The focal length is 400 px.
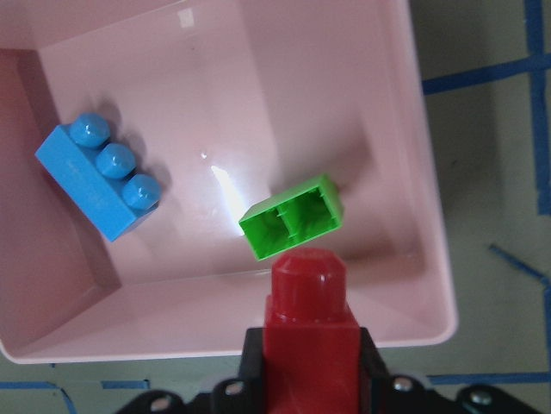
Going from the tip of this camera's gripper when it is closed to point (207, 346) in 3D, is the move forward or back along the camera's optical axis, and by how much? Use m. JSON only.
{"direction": "forward", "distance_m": 0.096}

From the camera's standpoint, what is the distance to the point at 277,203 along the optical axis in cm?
26.1

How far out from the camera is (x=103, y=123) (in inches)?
12.78

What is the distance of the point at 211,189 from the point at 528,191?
23.6 cm

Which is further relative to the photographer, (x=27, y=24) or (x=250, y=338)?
(x=27, y=24)

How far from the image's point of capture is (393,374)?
0.390ft

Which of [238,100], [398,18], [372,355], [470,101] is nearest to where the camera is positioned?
[372,355]

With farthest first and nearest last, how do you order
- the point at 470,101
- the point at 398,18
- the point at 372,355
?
the point at 470,101 → the point at 398,18 → the point at 372,355

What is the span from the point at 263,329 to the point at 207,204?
20.0cm

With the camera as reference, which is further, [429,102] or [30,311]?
[30,311]

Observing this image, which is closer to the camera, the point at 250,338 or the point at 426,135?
the point at 250,338

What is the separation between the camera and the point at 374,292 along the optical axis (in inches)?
10.49

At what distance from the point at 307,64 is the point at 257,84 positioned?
40mm

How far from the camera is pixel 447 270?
20.1 centimetres

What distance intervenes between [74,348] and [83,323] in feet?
0.126

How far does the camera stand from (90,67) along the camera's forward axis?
327mm

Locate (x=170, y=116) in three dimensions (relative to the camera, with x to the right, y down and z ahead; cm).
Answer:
(-8.6, -7.3, 32.3)

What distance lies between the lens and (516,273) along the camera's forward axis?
29.7 cm

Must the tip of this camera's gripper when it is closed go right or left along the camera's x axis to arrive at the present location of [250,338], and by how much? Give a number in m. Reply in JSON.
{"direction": "left", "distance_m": 0.022}

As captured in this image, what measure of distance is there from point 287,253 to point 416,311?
12.3 cm

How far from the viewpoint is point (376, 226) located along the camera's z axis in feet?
1.009

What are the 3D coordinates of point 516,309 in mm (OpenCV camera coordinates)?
(182, 78, 305)

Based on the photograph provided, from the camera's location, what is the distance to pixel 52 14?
10.54 inches

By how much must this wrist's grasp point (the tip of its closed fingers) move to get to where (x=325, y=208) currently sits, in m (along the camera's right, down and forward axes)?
(0.023, -0.057, 0.127)

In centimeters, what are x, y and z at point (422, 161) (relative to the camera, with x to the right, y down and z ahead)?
(7.3, -2.3, 20.0)

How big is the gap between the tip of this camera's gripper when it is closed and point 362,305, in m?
0.104

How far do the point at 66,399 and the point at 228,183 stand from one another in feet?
1.124
